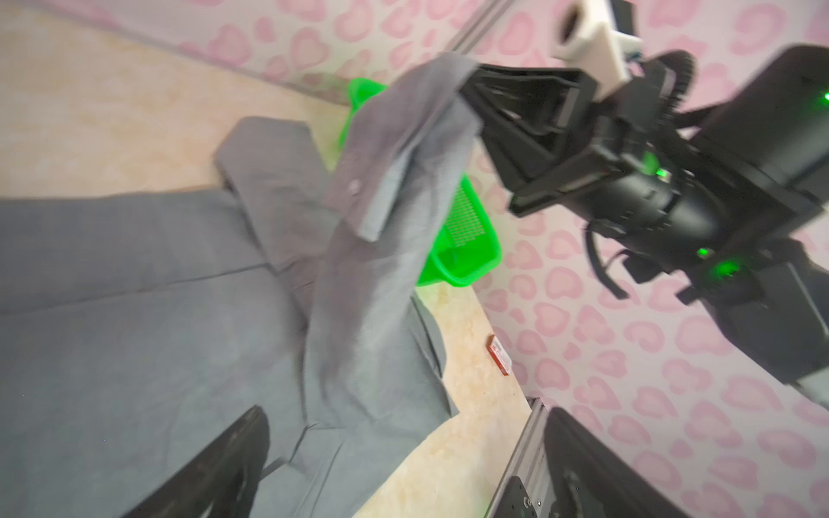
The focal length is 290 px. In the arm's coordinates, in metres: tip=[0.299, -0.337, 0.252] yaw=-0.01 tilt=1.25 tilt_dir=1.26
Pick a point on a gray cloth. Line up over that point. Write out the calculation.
Gray cloth: at (139, 358)
Spot straight below the gripper: (202, 474)
Gap right in the picture ≈ -0.073 m
Gap up in the picture ≈ 0.070 m
Picture right, in the arm's axes = (cos(yaw), sin(yaw)) = (cos(-0.01), sin(-0.01)) = (1.000, -0.010)
Picture up, in the arm's axes = (-sin(yaw), cos(yaw)) = (0.010, 1.000)
Move = gap right × picture right + gap up × picture up = -0.073 × (1.000, -0.010) + 0.070 × (0.010, 1.000) = (-0.072, 0.071) m
Goal = tip + move = (0.299, -0.337) + (-0.072, 0.071) = (0.227, -0.266) m
Distance to move = √((-0.072)² + 0.071²) = 0.101 m
Already lined up (within 0.02 m)? 0.101 ≥ 0.02, so no
